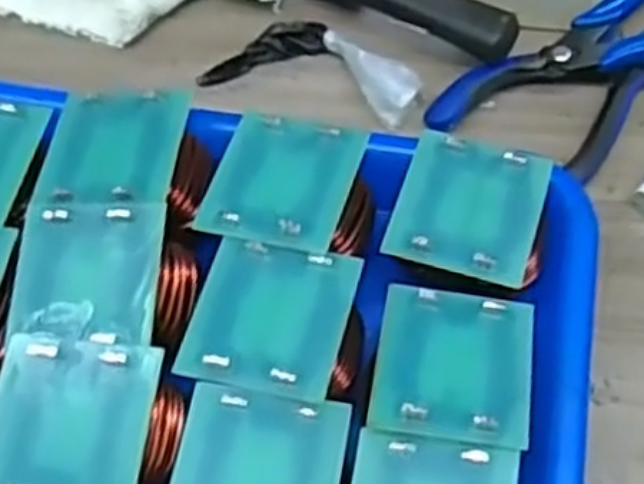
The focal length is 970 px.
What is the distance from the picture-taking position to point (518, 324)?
0.953ft

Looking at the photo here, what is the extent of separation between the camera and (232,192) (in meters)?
0.32

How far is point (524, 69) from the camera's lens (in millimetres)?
368

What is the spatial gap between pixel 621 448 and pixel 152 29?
244 millimetres

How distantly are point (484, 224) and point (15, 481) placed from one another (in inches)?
5.91

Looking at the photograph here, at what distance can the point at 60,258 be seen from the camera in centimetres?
31.0

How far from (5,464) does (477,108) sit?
0.677 ft

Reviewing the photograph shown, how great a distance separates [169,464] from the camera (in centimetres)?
28.2

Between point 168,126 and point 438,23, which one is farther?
point 438,23

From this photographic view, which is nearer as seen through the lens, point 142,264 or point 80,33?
point 142,264

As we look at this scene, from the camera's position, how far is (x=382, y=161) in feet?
1.04

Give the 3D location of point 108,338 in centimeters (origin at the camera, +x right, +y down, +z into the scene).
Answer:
(-6.1, 2.7, 29.6)

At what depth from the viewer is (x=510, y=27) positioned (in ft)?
1.20

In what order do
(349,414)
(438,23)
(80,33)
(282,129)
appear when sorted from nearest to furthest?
(349,414) < (282,129) < (438,23) < (80,33)

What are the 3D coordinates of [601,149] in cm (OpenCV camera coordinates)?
(10.4, -3.4, 35.1)

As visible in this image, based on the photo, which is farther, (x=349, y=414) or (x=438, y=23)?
(x=438, y=23)

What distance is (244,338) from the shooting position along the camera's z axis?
0.29 m

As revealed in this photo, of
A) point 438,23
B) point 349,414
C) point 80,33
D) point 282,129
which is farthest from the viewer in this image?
point 80,33

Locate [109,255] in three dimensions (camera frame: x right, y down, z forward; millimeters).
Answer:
(-63, 3, 307)

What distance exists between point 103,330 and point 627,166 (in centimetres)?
19.8

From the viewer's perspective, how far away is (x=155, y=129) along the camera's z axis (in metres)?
0.33

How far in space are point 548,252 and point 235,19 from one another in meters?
0.17

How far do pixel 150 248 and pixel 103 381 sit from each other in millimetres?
41
